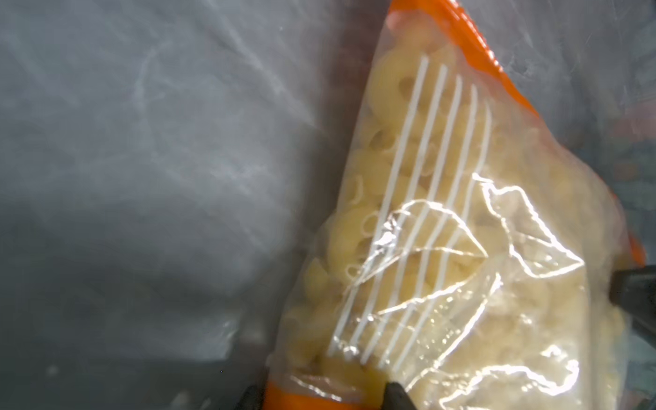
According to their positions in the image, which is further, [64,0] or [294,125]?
[294,125]

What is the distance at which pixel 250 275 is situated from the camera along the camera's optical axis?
9.5 cm

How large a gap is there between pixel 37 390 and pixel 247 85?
3.42 inches

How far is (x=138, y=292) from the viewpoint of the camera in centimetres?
7.9

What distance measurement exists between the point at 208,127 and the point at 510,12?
0.605 ft

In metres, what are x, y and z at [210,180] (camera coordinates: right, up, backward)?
(-0.033, 0.006, -0.089)

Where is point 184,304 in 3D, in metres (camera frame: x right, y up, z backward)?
(-0.040, -0.026, -0.085)

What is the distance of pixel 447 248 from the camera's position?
8.5 centimetres

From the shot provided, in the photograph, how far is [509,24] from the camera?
0.597 ft

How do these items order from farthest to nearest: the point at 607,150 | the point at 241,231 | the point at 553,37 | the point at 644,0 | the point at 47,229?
1. the point at 644,0
2. the point at 607,150
3. the point at 553,37
4. the point at 241,231
5. the point at 47,229

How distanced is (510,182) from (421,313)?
0.047m

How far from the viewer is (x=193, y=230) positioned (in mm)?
87

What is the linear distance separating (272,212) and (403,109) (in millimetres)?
48

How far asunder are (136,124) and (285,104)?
0.042 m

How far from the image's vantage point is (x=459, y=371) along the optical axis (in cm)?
9.0

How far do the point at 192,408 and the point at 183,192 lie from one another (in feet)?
0.186

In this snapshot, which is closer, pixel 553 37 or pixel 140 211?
pixel 140 211

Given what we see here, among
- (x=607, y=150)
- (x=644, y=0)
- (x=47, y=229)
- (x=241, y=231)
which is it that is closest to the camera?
(x=47, y=229)

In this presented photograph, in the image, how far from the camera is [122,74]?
0.078 metres

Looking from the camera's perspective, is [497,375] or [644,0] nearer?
[497,375]

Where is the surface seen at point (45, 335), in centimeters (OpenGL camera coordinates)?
(-6.4, -2.8, -6.9)

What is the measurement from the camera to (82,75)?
0.074 meters

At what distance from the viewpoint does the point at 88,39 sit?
0.075 metres
